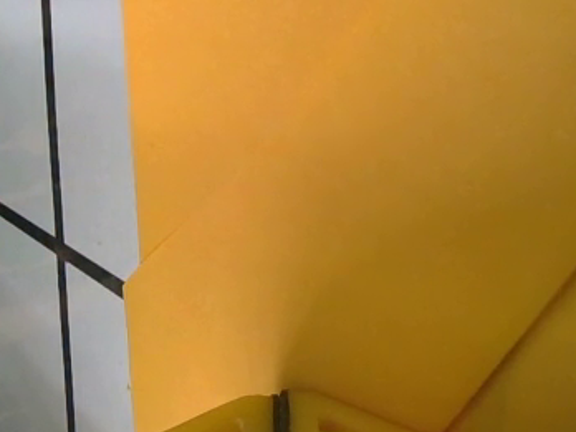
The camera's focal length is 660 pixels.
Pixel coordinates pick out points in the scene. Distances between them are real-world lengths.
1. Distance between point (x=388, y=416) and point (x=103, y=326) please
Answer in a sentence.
Between point (x=388, y=416) and point (x=103, y=326), the distance is 7.3cm.
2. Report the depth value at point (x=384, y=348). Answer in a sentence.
Judging by eye, point (x=384, y=348) is 7.9cm from the camera.
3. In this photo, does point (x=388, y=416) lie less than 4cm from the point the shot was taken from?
no
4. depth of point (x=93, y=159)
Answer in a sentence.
Point (x=93, y=159) lies at roughly 12.3cm from the camera.
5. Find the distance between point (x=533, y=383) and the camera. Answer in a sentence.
The distance between the lens and point (x=533, y=383) is 6.9cm.
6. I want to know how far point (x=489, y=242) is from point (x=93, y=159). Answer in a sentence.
The estimated distance from point (x=93, y=159) to point (x=489, y=242) is 8.2cm.
